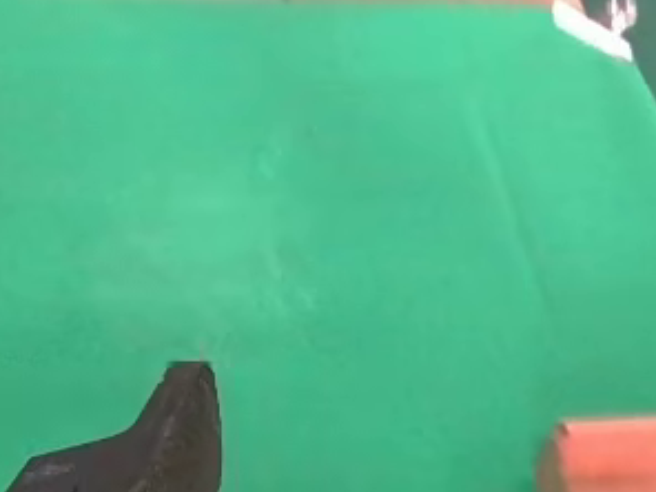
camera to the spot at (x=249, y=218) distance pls 608 mm
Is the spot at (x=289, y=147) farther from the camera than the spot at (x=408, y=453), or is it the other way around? The spot at (x=289, y=147)
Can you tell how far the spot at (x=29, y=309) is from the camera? 542 mm
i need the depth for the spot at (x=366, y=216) 621 mm
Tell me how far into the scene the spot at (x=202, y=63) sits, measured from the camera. 715 mm
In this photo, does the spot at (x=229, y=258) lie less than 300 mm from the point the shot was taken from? No
